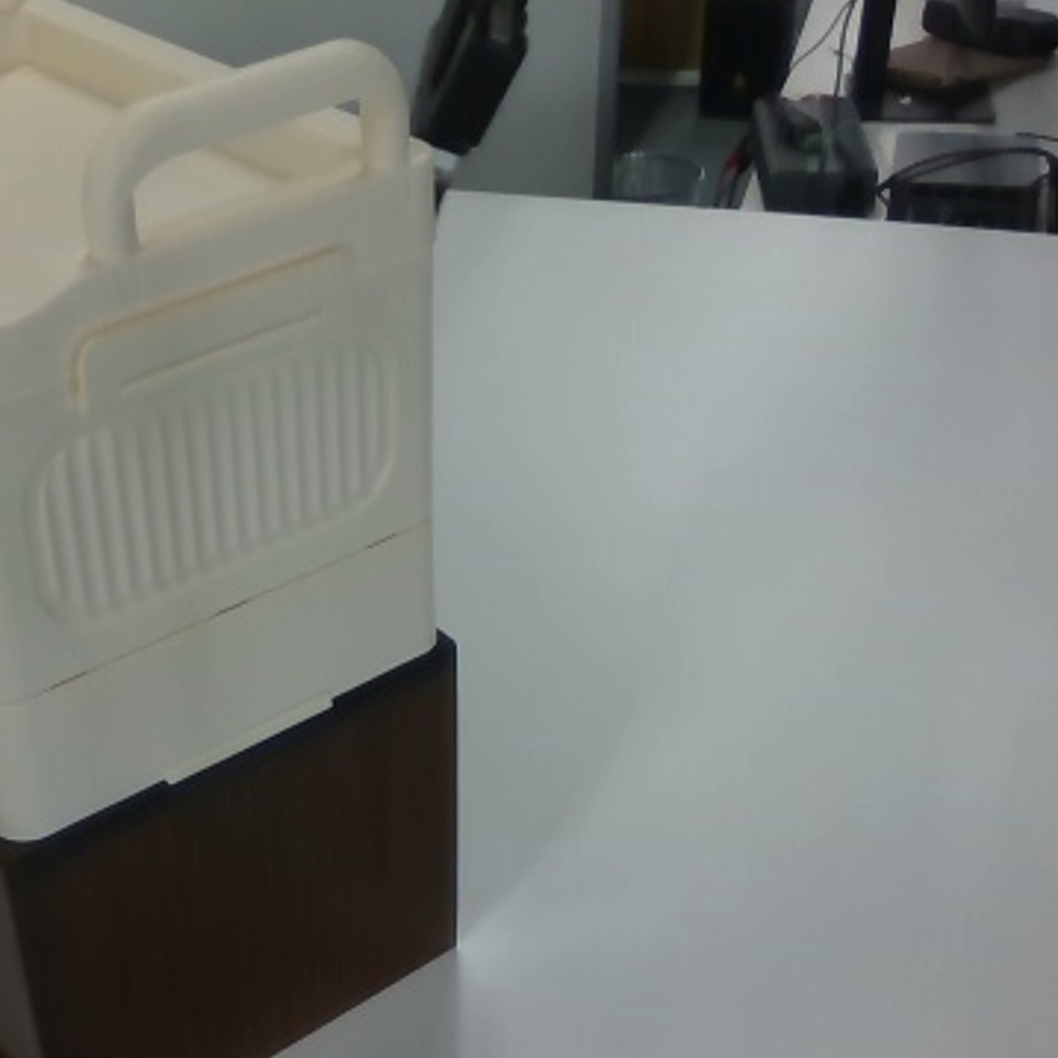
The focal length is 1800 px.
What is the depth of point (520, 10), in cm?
80.3
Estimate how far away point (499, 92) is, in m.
0.81
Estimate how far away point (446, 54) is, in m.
0.83
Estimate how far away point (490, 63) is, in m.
0.80
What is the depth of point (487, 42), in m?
0.79
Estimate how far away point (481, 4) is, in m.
0.80
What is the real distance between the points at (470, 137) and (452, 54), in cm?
4.0
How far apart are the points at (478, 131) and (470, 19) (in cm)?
4.9
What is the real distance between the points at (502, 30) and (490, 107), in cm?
3.5
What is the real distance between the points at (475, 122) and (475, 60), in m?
0.04
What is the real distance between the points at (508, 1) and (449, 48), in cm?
3.7
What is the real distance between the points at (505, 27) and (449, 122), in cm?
5.1
